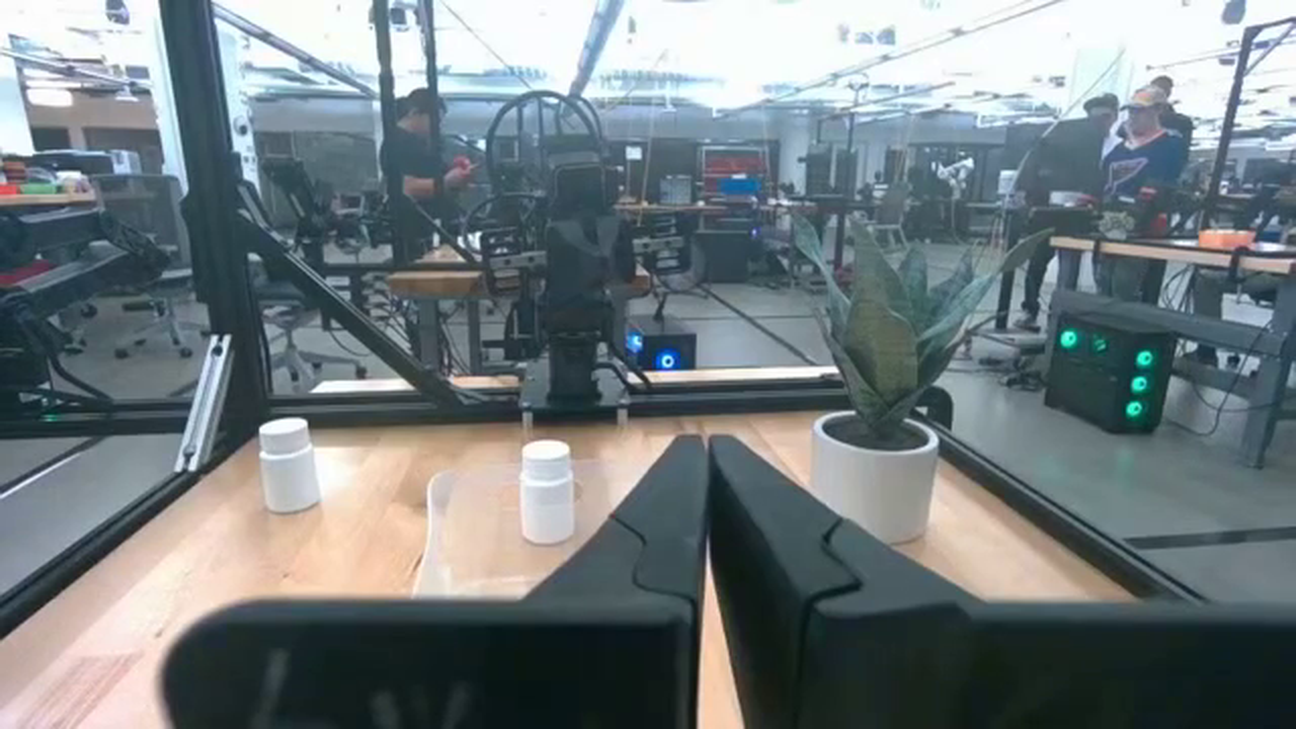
**What's the overall length of the bottle at column 547, row 478? Answer in cm. Use a full sentence.**
The length of the bottle at column 547, row 478 is about 7.6 cm.

**Looking at this photo, what's the depth of the bottle at column 547, row 478? Answer in cm. Use a full sentence.**
The distance between the camera and the bottle at column 547, row 478 comes out to 47.7 cm.

**Do you know how wide the bottle at column 547, row 478 is? Answer in cm. Use a full sentence.**
The width across the bottle at column 547, row 478 works out to 3.8 cm.

**For the potted plant and the round cap at column 286, row 434, whose distance to the camera is larger? Use a full sentence.**
As for the potted plant and the round cap at column 286, row 434, the farther away is the round cap.

